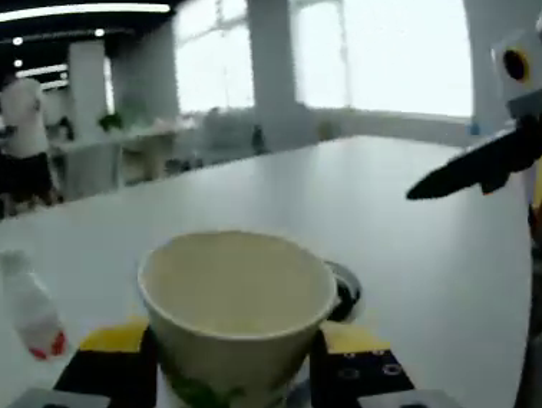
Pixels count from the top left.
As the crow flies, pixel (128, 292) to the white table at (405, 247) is forty-nine centimetres.
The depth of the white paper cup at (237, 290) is twelve centimetres.
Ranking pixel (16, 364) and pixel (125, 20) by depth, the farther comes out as pixel (125, 20).
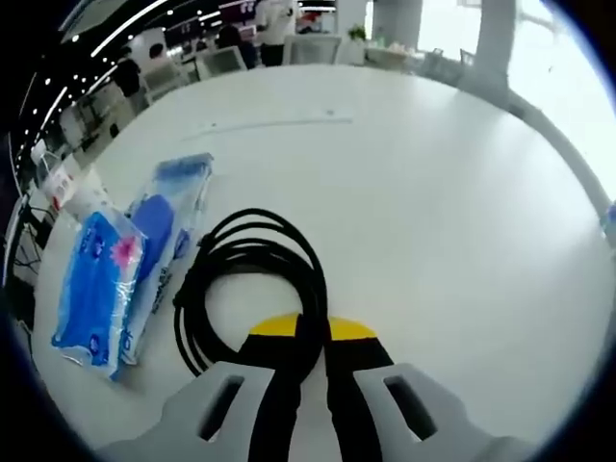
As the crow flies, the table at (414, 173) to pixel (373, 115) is fifteen centimetres.
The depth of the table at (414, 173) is twenty centimetres.
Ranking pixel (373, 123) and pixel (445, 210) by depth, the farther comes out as pixel (373, 123).
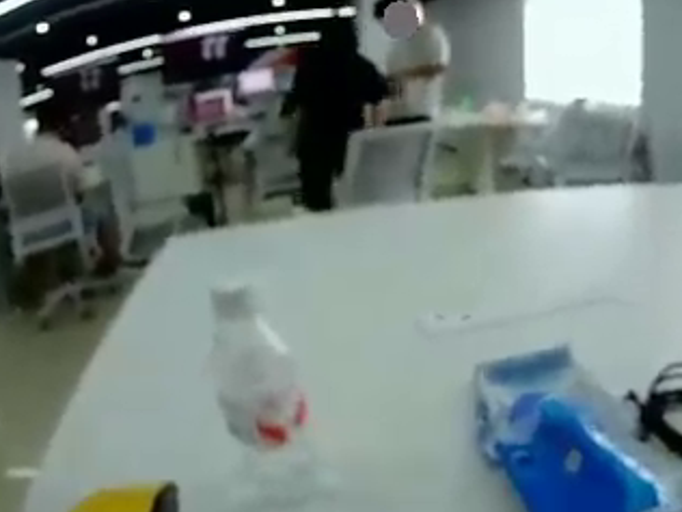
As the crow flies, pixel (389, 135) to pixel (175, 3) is five hundred five centimetres.
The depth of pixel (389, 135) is one hundred sixty centimetres.
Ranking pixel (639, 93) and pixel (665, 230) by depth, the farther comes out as pixel (639, 93).
